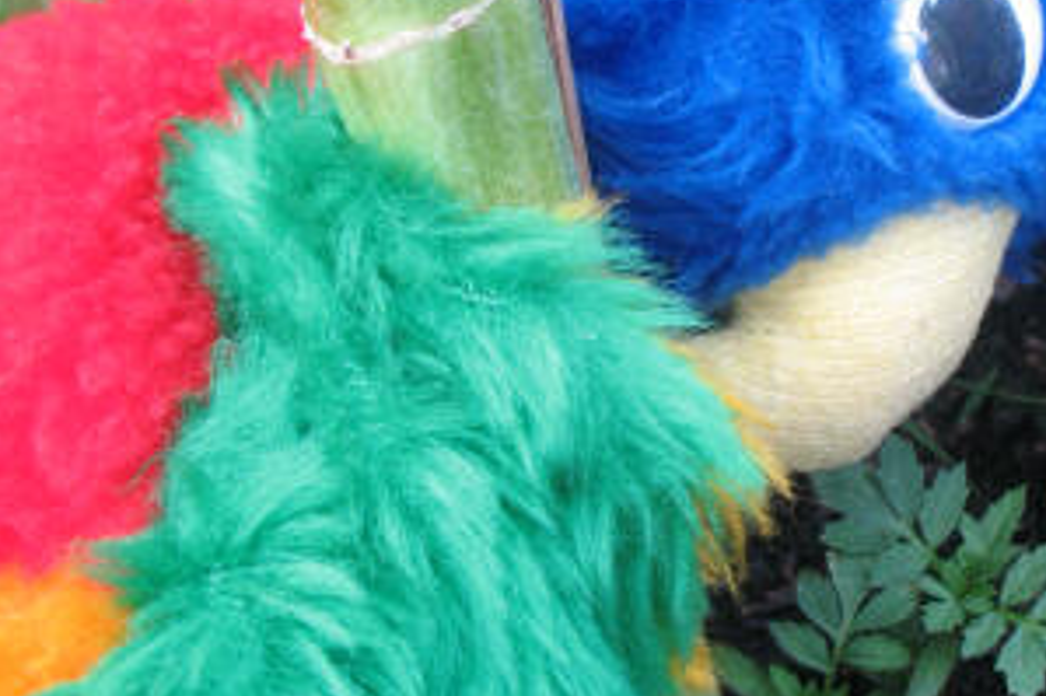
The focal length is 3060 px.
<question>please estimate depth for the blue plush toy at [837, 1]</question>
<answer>31.6 cm.</answer>
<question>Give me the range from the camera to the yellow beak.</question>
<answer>32.8 cm.</answer>
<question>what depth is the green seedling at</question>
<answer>43.2 cm.</answer>
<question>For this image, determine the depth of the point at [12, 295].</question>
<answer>30.8 cm.</answer>
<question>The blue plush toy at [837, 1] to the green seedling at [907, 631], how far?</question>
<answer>14.1 cm.</answer>
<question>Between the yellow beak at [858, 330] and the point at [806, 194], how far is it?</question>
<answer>1.7 cm.</answer>
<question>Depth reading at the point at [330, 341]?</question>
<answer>29.5 cm.</answer>
